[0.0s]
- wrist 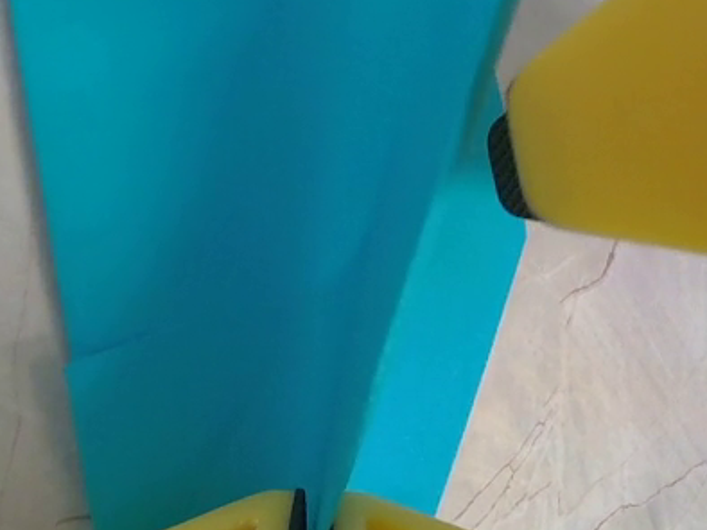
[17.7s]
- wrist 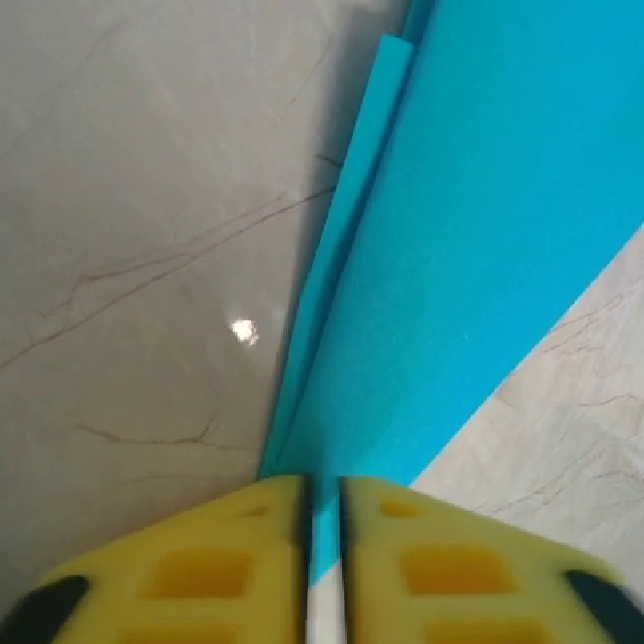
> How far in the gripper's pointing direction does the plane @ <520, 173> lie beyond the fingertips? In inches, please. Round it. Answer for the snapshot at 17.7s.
1 inch
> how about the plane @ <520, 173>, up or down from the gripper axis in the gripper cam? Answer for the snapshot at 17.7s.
Up
